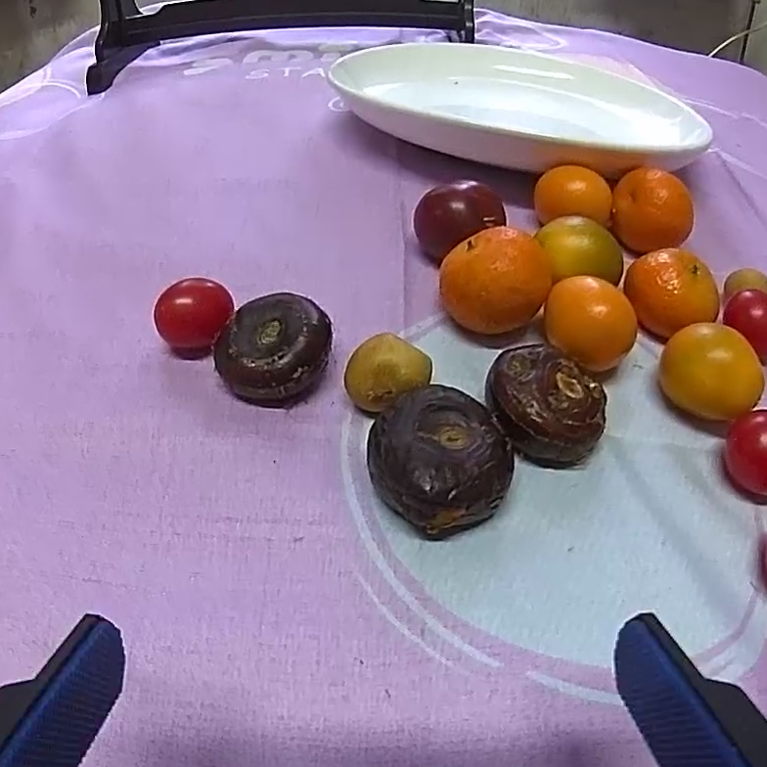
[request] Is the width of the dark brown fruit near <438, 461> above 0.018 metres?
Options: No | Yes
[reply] Yes
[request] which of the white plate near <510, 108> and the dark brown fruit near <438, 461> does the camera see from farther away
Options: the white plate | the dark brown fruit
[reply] the white plate
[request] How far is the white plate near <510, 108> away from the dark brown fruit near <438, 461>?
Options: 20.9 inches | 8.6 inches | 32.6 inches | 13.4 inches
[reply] 13.4 inches
